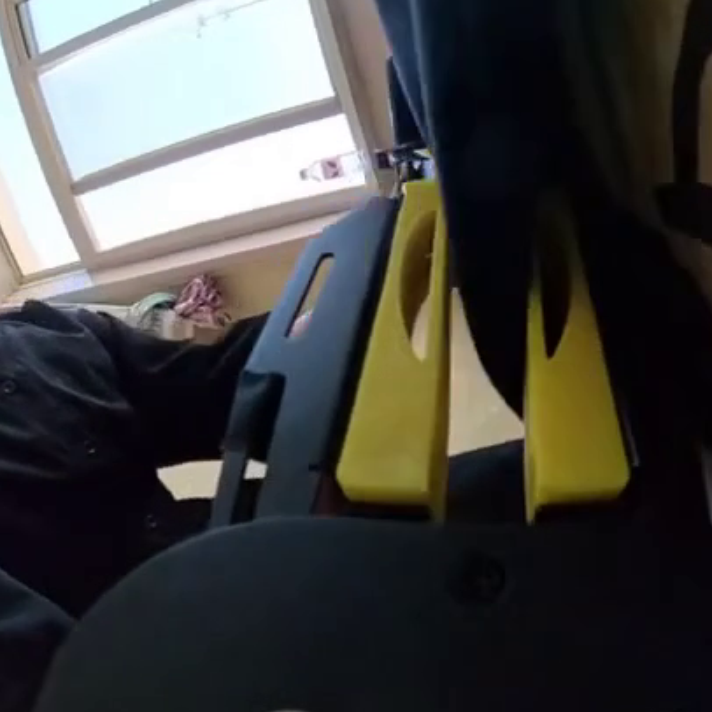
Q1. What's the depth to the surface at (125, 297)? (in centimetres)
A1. 206.1cm.

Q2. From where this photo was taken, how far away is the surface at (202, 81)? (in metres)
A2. 1.695m.

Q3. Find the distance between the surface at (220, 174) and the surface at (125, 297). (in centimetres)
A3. 67.1cm.

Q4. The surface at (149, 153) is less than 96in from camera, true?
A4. Yes.

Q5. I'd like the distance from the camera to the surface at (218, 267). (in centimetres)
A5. 192.8cm.

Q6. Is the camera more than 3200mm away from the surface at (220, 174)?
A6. No.

